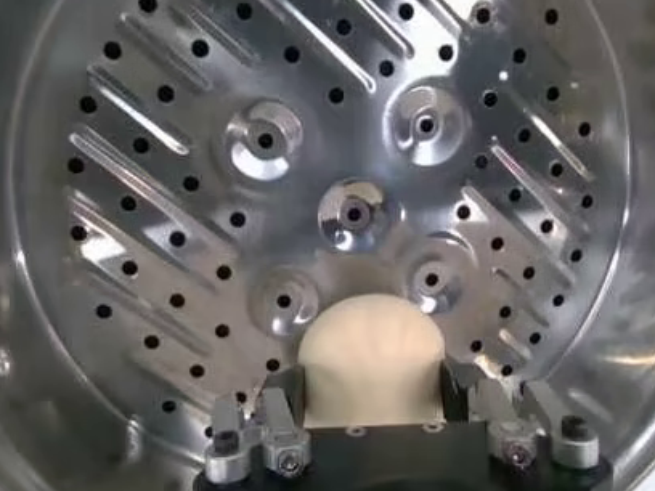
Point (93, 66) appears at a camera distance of 21 centimetres.
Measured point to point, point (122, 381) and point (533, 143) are 22 centimetres apart.
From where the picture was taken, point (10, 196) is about 21 centimetres away.
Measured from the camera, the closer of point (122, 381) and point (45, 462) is point (45, 462).
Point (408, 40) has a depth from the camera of 23 centimetres.
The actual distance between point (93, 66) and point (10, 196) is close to 6 centimetres.
